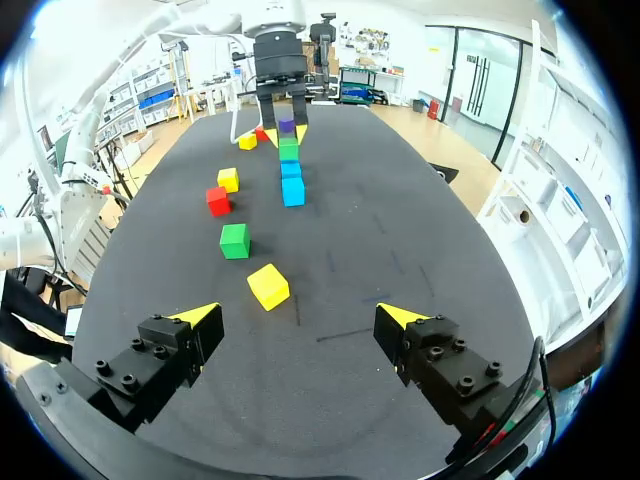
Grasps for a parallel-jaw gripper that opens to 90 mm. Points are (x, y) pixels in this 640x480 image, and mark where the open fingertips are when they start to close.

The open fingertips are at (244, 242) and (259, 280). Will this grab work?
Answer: No

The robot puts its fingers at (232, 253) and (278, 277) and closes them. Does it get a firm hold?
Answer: No

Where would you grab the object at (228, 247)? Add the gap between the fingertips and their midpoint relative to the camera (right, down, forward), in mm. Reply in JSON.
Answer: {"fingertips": [[218, 247], [258, 245]], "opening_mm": 52, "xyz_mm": [-85, 16, 253]}

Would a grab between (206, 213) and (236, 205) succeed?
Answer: Yes

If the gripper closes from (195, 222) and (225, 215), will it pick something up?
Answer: No

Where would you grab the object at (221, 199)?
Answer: [[204, 210], [235, 200]]

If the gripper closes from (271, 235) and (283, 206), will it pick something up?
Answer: No

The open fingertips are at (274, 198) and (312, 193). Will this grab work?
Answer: Yes

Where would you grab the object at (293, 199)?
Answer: [[276, 197], [310, 194]]

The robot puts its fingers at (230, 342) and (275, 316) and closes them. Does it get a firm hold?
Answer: No

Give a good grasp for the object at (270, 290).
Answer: [[249, 305], [290, 278]]

